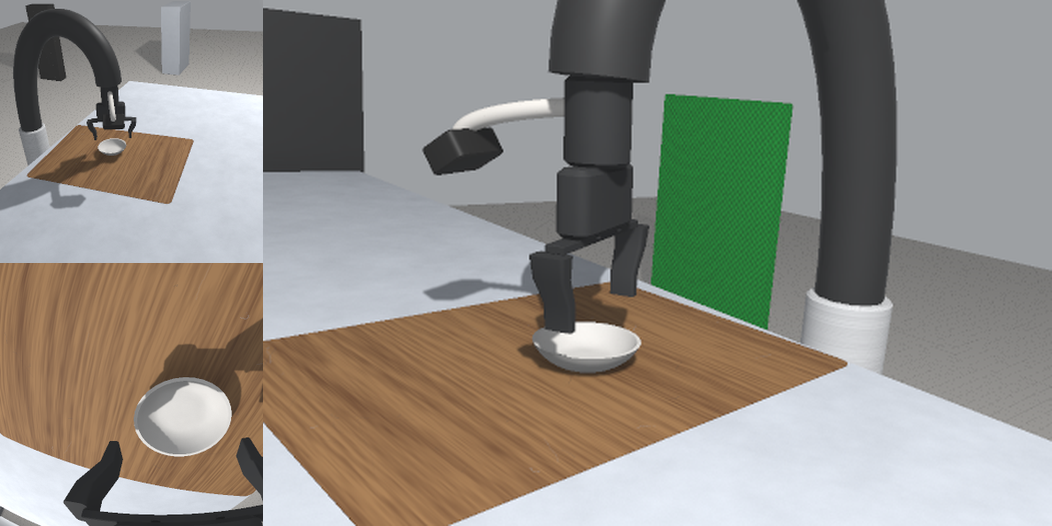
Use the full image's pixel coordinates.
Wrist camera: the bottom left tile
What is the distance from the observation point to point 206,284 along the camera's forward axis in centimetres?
11.6

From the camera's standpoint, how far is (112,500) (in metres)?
0.276

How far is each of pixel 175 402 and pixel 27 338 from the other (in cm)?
15.4

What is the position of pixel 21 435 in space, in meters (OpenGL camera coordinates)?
(-0.152, -0.051, -0.223)

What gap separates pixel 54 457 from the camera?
236 millimetres

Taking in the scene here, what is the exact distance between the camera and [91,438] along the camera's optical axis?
20.6cm

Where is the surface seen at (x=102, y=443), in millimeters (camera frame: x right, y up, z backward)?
(-34, -55, -207)

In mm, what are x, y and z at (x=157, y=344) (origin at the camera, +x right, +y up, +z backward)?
(20, 41, -145)

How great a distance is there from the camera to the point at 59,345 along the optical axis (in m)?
0.156

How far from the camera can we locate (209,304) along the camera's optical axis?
0.123 meters

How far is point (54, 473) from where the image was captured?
0.843 feet

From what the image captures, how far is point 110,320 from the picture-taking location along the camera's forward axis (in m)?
0.141

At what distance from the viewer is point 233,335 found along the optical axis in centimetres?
13.1
